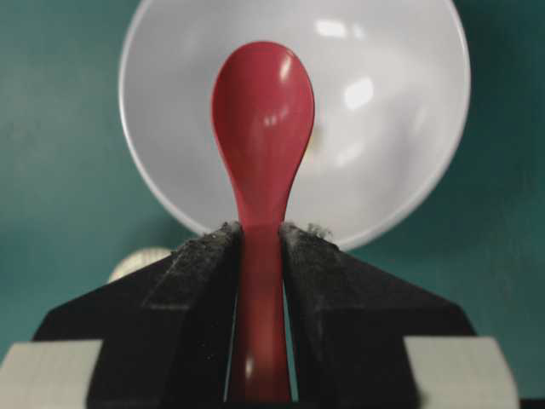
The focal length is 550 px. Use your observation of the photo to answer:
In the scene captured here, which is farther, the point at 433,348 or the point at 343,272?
the point at 343,272

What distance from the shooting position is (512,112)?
10.79 inches

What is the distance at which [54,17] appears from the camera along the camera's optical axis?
1.047ft

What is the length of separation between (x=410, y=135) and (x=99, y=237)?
184 millimetres

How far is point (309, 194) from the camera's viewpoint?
275 mm

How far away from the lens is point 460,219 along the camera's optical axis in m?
0.282

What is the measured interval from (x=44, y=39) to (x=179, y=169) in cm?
13.1

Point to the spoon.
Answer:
(262, 111)

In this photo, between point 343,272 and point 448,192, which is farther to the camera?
point 448,192

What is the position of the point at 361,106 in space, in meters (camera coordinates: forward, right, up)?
(0.279, 0.047, 0.053)

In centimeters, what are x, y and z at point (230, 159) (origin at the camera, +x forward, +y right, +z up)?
(17.7, -1.2, 1.7)

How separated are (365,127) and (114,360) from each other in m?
0.224

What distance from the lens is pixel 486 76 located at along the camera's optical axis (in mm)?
275

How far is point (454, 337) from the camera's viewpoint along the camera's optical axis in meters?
0.078

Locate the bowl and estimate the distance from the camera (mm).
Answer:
(384, 129), 272 mm

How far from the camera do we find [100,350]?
0.076 meters

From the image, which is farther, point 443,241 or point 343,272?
point 443,241

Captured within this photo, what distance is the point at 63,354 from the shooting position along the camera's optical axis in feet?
0.247

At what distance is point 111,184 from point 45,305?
0.086 m
